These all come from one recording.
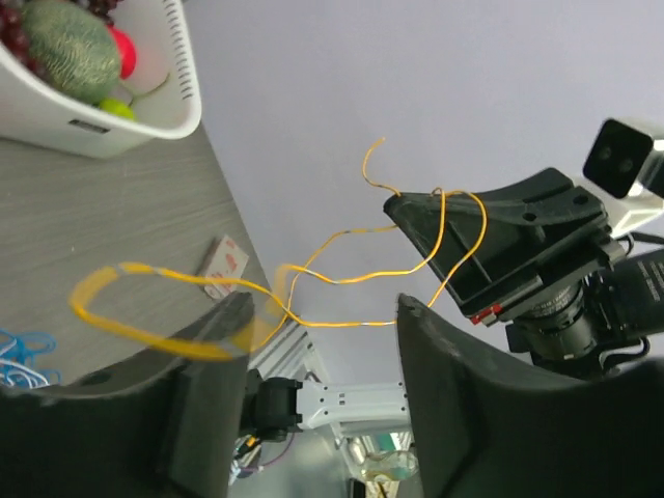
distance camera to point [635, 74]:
24 in
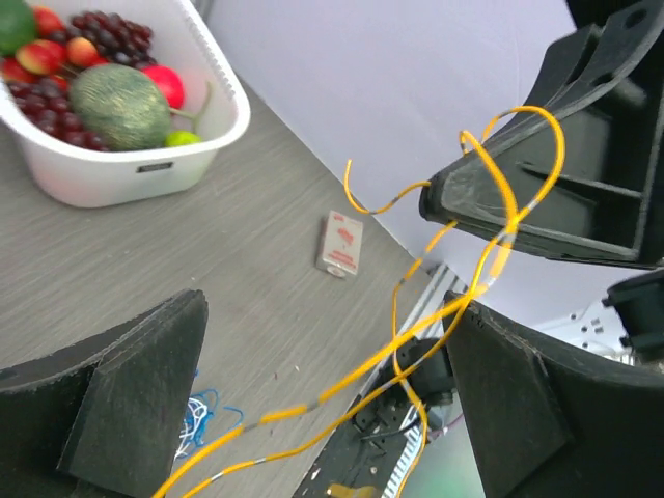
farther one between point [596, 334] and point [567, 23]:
point [567, 23]
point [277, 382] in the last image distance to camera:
22 in
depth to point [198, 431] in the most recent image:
19 in
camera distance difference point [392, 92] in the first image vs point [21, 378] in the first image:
13 in
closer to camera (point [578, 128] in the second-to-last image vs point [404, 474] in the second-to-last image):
point [578, 128] in the second-to-last image
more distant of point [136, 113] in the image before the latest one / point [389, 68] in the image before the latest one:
point [389, 68] in the image before the latest one
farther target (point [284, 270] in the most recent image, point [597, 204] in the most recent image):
point [284, 270] in the most recent image
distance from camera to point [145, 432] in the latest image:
4 in
